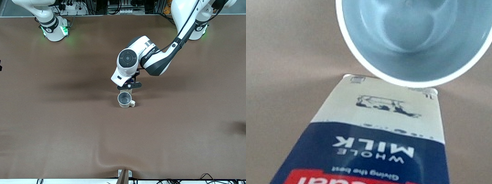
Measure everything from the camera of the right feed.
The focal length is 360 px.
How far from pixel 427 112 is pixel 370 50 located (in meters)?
0.055

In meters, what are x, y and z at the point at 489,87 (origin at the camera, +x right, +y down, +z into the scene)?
(0.097, -0.003, 0.286)

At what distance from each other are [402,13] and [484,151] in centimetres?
13.4

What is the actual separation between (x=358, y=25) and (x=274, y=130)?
12.7cm

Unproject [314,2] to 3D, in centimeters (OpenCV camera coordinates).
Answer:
(-4.1, -6.6, 27.8)

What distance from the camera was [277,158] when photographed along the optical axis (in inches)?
12.27

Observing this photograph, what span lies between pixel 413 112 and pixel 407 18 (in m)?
0.108

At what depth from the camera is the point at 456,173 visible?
306mm

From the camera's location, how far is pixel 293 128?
303 mm

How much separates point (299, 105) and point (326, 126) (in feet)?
0.476

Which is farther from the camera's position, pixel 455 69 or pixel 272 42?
pixel 272 42

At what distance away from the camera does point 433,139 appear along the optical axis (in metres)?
0.161

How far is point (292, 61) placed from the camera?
0.952 feet

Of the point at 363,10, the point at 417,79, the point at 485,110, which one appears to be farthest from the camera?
the point at 485,110

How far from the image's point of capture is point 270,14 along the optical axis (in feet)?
0.925

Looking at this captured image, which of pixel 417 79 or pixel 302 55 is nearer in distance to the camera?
pixel 417 79

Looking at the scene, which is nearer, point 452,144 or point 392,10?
point 392,10

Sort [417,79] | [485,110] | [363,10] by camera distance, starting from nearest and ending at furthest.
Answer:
[417,79] → [363,10] → [485,110]

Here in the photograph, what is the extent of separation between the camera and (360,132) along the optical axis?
15.6 cm

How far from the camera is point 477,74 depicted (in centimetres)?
28.4

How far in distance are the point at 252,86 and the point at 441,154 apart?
0.197 m

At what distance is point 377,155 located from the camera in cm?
13.9

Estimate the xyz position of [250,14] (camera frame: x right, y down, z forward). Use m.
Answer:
(-0.090, -0.058, 0.283)
